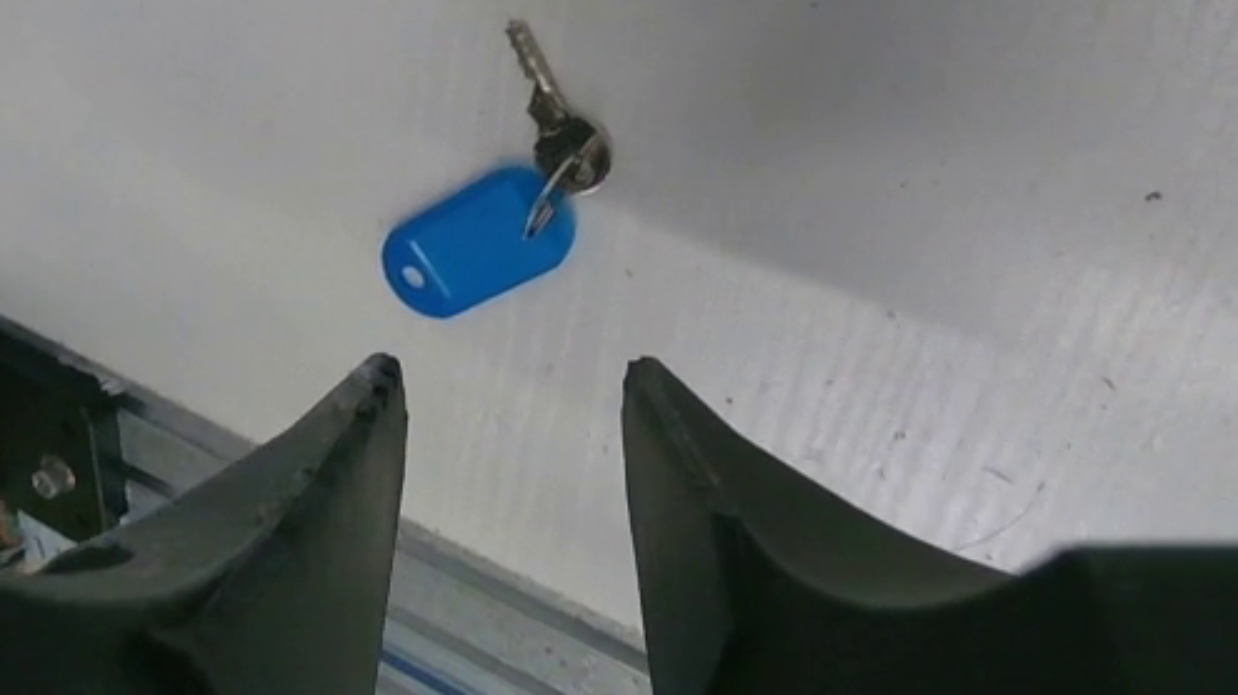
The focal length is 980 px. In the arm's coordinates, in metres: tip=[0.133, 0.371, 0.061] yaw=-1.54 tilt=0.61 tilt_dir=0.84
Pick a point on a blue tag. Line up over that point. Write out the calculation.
Blue tag: pixel (461, 253)
Where the gripper would land: (620, 266)
Gap right in the image ~ -0.032 m
Gap up in the image ~ -0.003 m
Image right, in the arm's axes = (cos(yaw), sin(yaw)) = (cos(-1.54), sin(-1.54)) = (0.031, -1.000)
Image up, in the arm's axes = (-sin(yaw), cos(yaw)) = (1.000, 0.031)
Move = gap right * image right + gap up * image up = -0.032 * (0.031, -1.000) + (-0.003) * (1.000, 0.031) = (-0.004, 0.032) m
Target = tip + move = (0.133, 0.371) + (-0.004, 0.032) = (0.129, 0.403) m
Distance to move = sqrt((-0.004)**2 + 0.032**2) = 0.032 m
Lined up before the move (within 0.02 m)? 0.032 >= 0.02, so no
